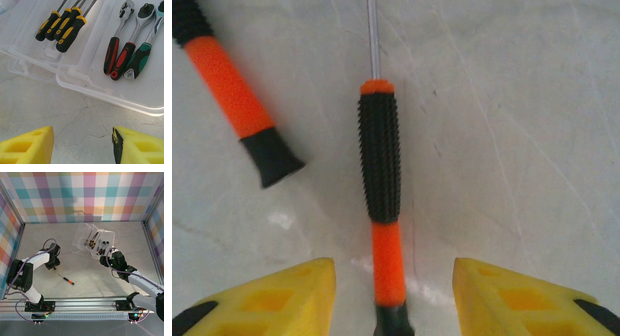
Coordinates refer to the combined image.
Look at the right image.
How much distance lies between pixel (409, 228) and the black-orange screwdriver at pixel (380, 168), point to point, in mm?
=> 30 millimeters
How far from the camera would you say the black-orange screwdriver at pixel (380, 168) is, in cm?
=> 8.8 centimeters
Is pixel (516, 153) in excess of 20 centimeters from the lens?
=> no
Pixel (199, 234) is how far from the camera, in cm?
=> 10.5 centimeters
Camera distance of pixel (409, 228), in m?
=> 0.104 meters
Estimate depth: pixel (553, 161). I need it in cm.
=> 9.8 centimeters
